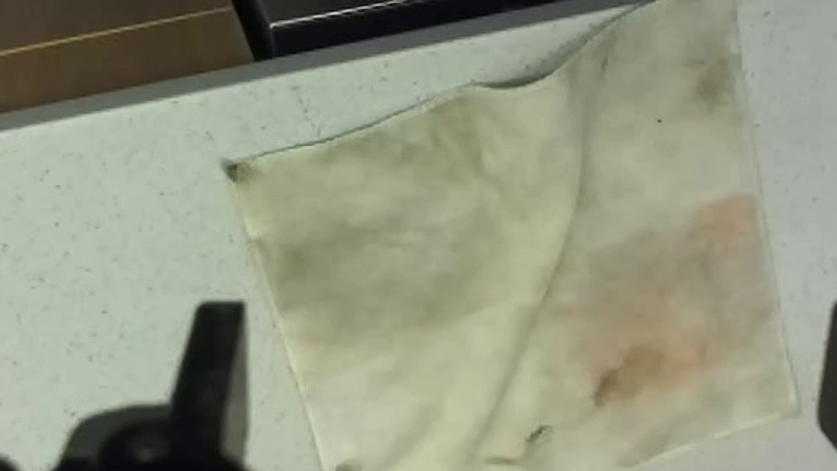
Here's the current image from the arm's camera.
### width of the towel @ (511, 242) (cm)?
about 27.4 cm

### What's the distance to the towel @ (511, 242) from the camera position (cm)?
about 58.1 cm

